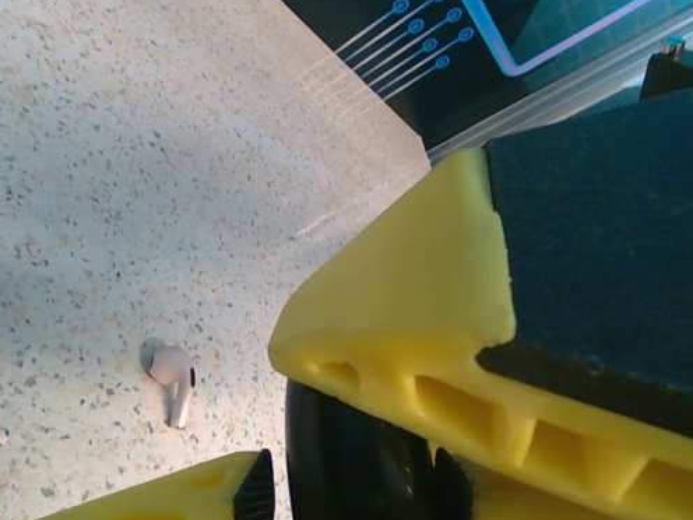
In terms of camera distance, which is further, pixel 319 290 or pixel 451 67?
pixel 451 67

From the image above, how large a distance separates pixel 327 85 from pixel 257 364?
0.350m

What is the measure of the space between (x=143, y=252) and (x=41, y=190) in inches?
1.88

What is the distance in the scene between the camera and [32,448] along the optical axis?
0.165 metres

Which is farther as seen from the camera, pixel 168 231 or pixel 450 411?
pixel 168 231

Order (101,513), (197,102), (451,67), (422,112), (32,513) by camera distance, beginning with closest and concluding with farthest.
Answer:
(101,513)
(32,513)
(197,102)
(451,67)
(422,112)

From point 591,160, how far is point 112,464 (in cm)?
18.3

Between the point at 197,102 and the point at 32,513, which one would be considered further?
the point at 197,102

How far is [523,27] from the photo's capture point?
25.36 inches

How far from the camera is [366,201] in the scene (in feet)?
1.641

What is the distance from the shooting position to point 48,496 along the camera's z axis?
16.3 centimetres

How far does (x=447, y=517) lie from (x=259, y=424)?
0.192 metres

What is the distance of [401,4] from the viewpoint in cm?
57.5

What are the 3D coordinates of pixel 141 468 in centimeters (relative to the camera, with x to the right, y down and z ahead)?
(-7.4, 7.6, 19.4)

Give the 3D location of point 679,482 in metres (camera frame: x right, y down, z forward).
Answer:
(0.034, 0.023, 0.055)

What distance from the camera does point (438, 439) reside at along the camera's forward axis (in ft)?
0.215

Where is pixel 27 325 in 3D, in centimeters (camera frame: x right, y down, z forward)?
(-10.8, 2.2, 18.1)

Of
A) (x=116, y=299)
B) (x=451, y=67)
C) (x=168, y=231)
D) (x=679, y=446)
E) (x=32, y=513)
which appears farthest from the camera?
(x=451, y=67)

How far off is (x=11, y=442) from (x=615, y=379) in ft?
0.576

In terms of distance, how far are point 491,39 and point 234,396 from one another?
0.561 meters

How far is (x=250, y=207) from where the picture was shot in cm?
33.0

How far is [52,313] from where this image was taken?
0.191 m

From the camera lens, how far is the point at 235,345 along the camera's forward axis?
0.266 m
